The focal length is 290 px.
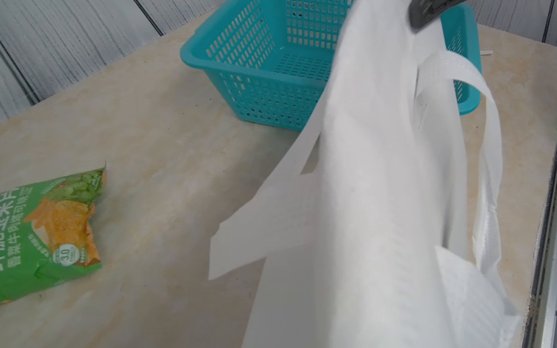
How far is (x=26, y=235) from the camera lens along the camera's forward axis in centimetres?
32.3

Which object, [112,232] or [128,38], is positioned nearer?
[112,232]

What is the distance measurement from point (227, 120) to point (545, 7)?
0.684 metres

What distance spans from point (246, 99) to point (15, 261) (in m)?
0.264

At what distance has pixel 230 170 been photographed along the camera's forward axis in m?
0.392

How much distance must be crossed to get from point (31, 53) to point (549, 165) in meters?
0.750

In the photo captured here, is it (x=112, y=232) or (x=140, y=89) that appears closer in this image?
(x=112, y=232)

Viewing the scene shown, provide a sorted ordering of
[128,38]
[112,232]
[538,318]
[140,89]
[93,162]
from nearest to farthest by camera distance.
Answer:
[538,318]
[112,232]
[93,162]
[140,89]
[128,38]

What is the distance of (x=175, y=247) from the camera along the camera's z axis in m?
0.338

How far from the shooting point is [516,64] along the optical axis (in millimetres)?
466

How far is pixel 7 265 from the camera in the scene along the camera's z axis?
12.36 inches

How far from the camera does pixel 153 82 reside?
52.5 centimetres

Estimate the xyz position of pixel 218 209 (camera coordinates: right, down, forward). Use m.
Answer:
(-0.064, 0.040, 0.360)

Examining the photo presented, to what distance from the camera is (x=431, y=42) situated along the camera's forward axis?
0.515 ft

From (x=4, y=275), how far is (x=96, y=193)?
0.093m

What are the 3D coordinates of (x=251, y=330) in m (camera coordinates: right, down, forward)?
(-0.021, 0.133, 0.272)

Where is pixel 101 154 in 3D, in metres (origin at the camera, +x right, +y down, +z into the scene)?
(-0.223, -0.023, 0.438)

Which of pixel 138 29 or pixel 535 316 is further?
pixel 138 29

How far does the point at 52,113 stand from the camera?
19.72 inches

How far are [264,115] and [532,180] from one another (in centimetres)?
36.6

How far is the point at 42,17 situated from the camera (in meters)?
0.507

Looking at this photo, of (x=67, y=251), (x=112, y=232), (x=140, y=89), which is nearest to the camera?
(x=67, y=251)

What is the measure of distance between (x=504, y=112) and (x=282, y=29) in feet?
1.297
